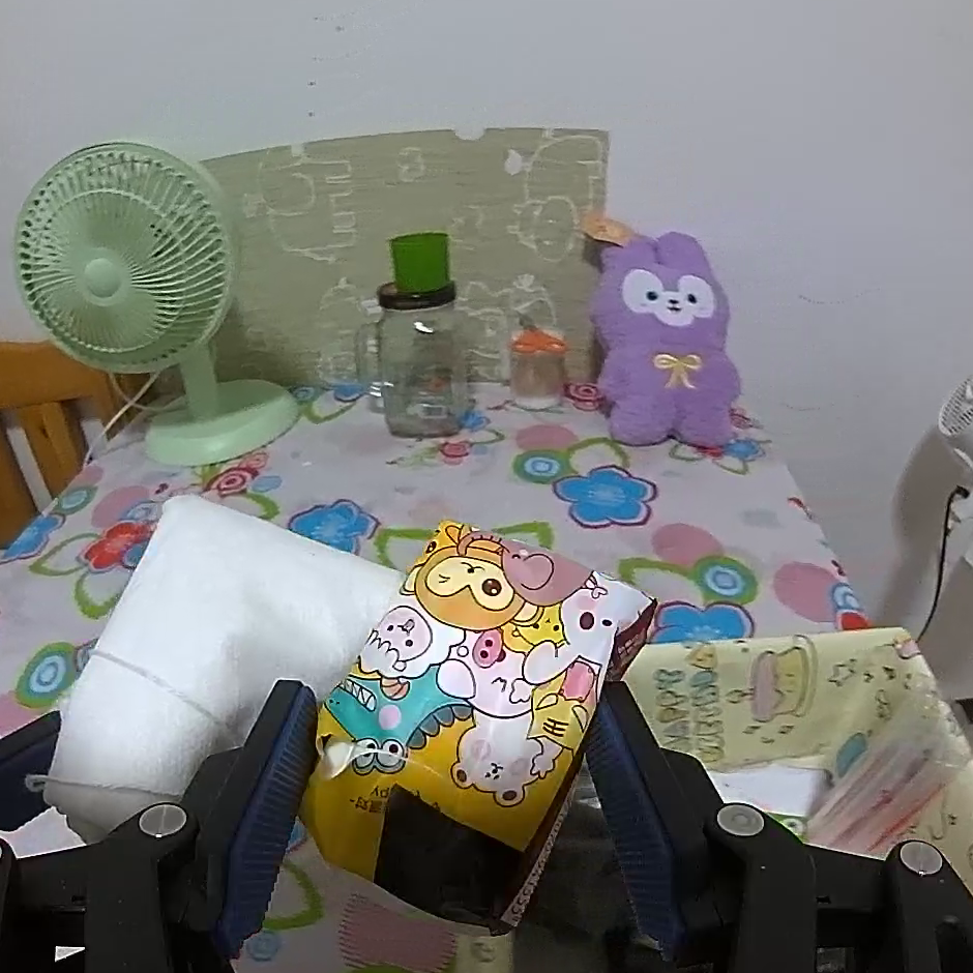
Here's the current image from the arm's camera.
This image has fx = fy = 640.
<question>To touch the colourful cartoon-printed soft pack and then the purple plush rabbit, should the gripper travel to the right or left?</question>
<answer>right</answer>
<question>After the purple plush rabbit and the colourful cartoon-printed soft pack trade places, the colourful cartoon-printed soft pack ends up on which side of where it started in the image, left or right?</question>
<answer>right</answer>
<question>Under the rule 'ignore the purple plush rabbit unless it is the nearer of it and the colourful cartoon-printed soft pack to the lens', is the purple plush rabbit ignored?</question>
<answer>yes</answer>
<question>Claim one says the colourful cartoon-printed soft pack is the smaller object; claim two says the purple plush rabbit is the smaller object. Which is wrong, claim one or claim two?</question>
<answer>claim two</answer>
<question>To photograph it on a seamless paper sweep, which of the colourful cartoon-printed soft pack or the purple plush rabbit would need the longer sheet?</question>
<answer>the purple plush rabbit</answer>
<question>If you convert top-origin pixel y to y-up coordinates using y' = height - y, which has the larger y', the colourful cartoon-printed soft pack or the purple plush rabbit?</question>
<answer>the purple plush rabbit</answer>
